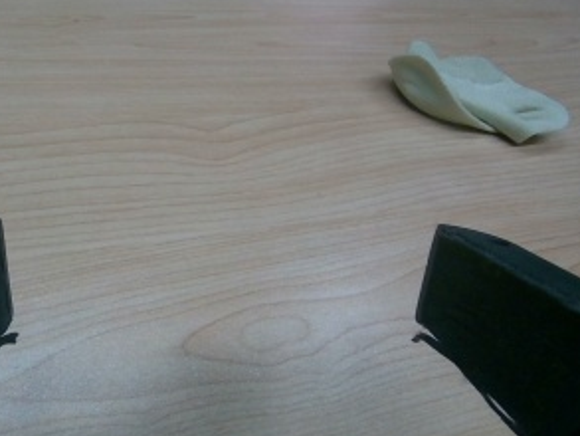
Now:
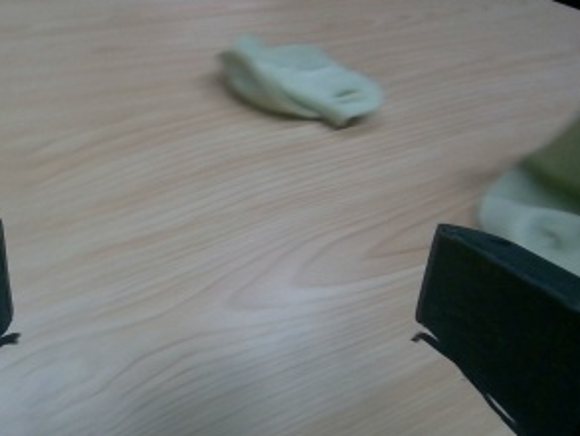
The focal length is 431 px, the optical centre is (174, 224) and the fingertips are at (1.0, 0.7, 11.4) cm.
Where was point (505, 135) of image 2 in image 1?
out of view
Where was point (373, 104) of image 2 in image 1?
[559, 123]
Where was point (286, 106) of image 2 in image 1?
[464, 116]
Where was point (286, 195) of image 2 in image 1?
[470, 202]
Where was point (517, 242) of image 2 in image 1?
out of view
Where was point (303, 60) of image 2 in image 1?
[478, 73]
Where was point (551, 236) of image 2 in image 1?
out of view
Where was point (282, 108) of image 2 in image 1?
[459, 117]
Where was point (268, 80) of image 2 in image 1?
[447, 88]
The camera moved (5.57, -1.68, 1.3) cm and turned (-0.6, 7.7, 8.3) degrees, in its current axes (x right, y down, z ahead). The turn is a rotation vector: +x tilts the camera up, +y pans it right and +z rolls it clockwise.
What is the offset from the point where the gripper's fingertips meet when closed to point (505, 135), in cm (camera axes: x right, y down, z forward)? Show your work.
Match in image 1: out of view, so can't triangulate
Depth ≈ 26.1 cm
Right of the camera ≈ 20.3 cm
Down from the camera ≈ -5.4 cm
Offset = (right, down, depth) - fingertips = (20.3, -5.4, 26.1) - (1.0, 0.7, 11.4) = (19.3, -6.1, 14.7) cm
Between the fingers? no
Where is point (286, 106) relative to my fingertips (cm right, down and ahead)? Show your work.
Match in image 1: (464, 116)
Lens distortion: small
Without the rotation = (464, 116) rotated by (0.6, -7.7, -8.3) degrees = (370, 85)
Parallax in x = 370 - 286 = 84 px
Pixels from centre = 370 - 174 = 196 px
Depth = (focal length · move right - pixels from centre · move ahead) / parallax = (431 · 5.57 - 196 · 1.3) / 84 = (2400.67 - 254.8) / 84 = 2145.87 / 84 = 25.5 cm
Right of the camera = (x - centre x) · depth / focal length = (286 - 174) · 25.5 / 431 = 6.6 cm
Down from the camera = (y - centre y) · depth / focal length = (106 - 224) · 25.5 / 431 = -7.0 cm
Offset = (right, down, depth) - fingertips = (6.6, -7.0, 25.5) - (1.0, 0.7, 11.4) = (5.6, -7.7, 14.1) cm
Between the fingers? no
